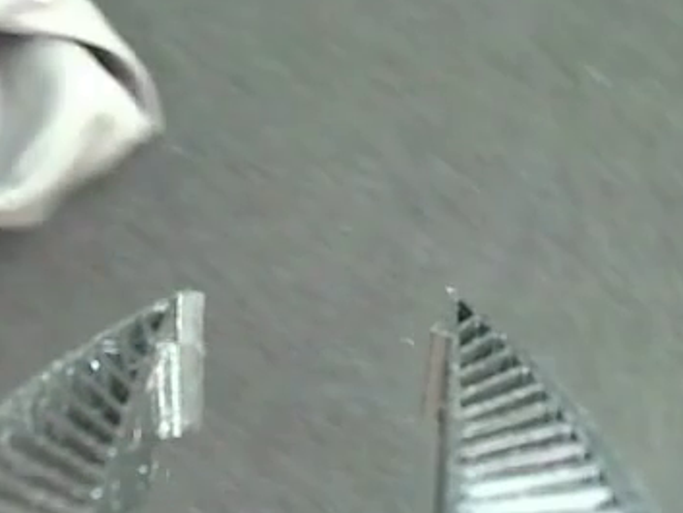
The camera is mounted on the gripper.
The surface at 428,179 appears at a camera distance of 20.3 centimetres.
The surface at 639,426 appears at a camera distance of 21.4 centimetres.
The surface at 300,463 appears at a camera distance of 22.2 centimetres.
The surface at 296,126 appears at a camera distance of 20.0 centimetres.
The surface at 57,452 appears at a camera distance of 9.2 centimetres.
